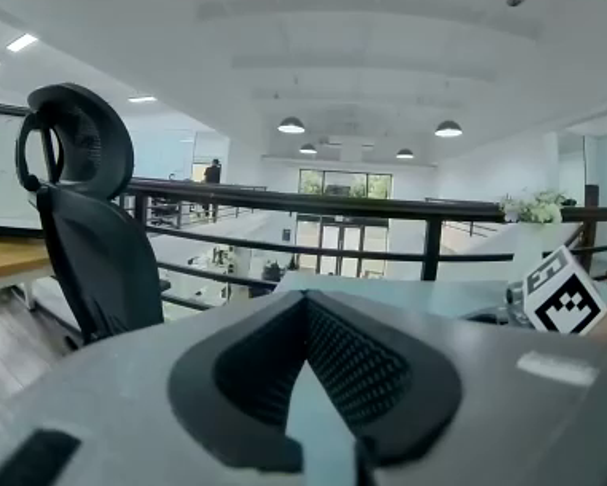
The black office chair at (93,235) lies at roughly 0.23 m from the camera.
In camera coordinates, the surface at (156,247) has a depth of 3.18 m.
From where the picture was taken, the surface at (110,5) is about 1.30 m away.
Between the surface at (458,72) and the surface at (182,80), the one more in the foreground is the surface at (182,80).
